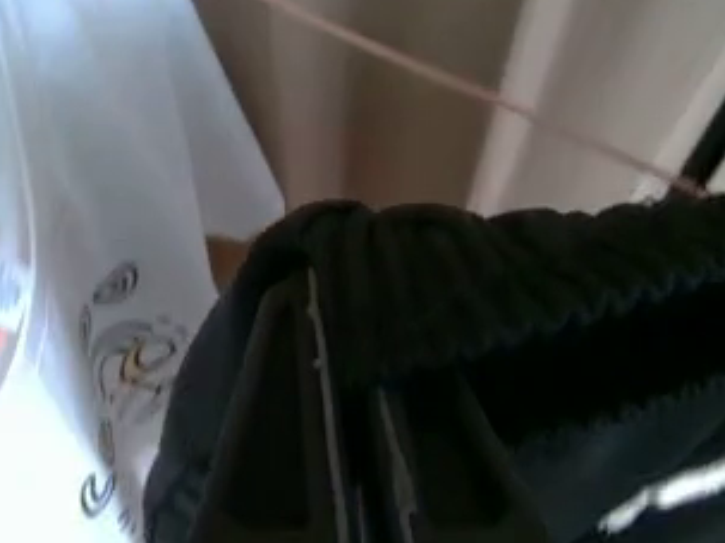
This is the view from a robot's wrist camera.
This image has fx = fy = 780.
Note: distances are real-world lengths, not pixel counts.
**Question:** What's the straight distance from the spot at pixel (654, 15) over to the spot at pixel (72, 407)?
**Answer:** 591 millimetres

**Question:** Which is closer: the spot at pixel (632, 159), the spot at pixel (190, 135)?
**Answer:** The spot at pixel (190, 135)

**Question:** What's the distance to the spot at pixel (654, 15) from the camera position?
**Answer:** 723 millimetres

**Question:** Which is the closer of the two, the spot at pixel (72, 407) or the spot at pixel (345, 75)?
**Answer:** The spot at pixel (72, 407)

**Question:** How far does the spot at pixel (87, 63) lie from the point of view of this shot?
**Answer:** 373 millimetres

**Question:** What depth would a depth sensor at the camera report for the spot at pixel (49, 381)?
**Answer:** 381 millimetres

